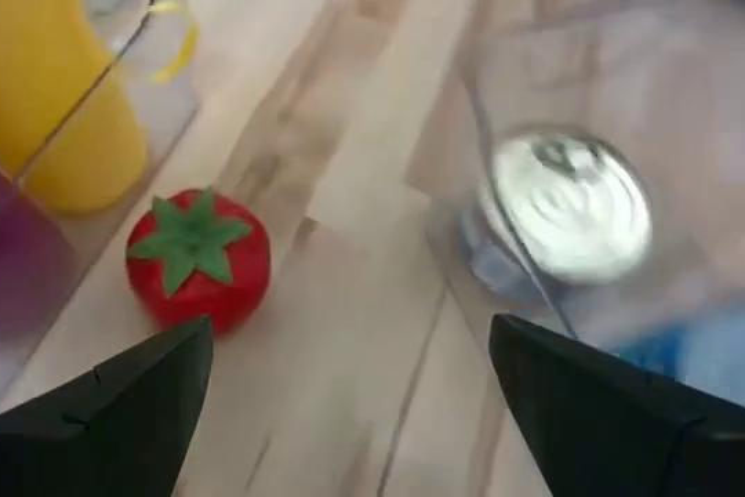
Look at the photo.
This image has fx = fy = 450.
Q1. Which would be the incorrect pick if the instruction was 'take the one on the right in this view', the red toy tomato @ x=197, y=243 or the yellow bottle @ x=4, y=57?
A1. the yellow bottle

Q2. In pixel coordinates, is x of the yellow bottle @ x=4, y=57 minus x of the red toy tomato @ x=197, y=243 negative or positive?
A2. negative

